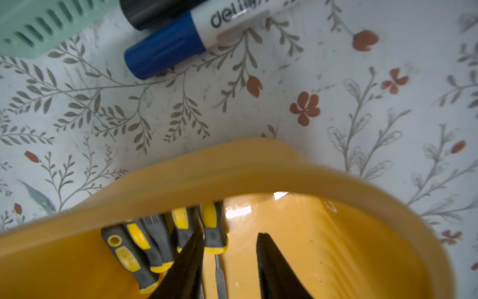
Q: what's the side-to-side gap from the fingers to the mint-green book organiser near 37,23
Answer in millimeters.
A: 88 millimeters left
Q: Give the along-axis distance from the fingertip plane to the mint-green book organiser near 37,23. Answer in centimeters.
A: ~2.6 centimeters
